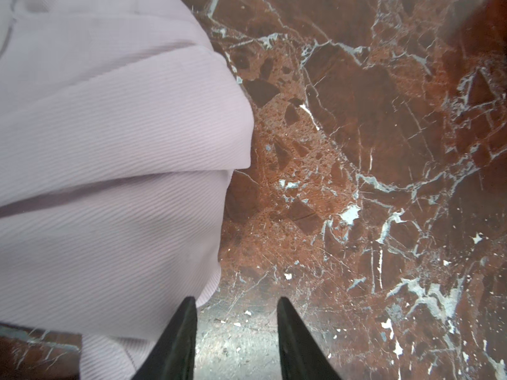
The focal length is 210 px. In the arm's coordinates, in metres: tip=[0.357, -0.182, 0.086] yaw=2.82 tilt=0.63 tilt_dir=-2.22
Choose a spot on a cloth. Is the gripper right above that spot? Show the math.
Cloth: pixel (96, 119)
Spot straight below the gripper: (220, 279)
Error right in the image ≈ -0.058 m
Error up in the image ≈ 0.076 m
Image right, in the arm's axes = (cos(yaw), sin(yaw)) = (cos(2.82), sin(2.82)) = (-0.949, 0.316)
Image up, in the arm's axes = (-sin(yaw), cos(yaw)) = (-0.316, -0.949)
Move = error right · image right + error up · image up = -0.058 · (-0.949, 0.316) + 0.076 · (-0.316, -0.949) = (0.031, -0.090) m
Goal = tip + move = (0.357, -0.182) + (0.031, -0.090) = (0.388, -0.272) m
Distance to move = √(0.031² + (-0.090)²) = 0.095 m
Lined up (within 0.02 m)? 0.095 ≥ 0.02, so no
